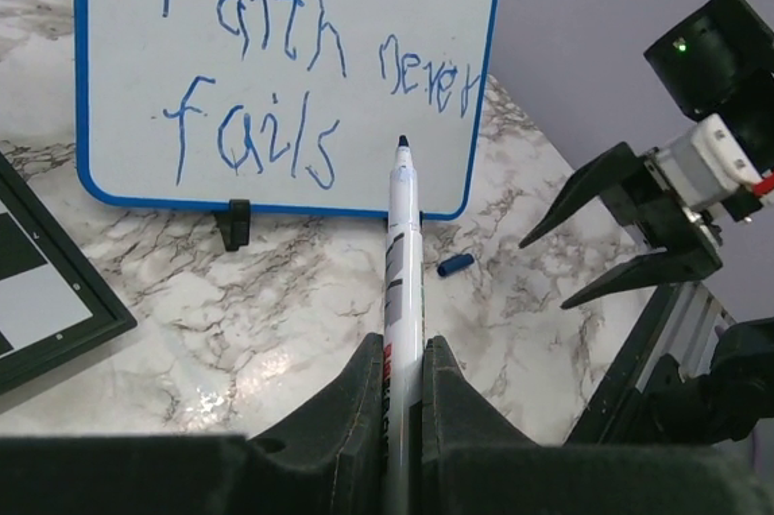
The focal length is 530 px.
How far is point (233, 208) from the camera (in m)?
0.34
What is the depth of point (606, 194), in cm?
41.2
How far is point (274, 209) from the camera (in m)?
0.37
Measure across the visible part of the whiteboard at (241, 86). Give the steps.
Actual size ≈ 30.0 cm
Edge pixels: (77, 86), (484, 86)
Size in pixels = 484 - 77 = 407 px
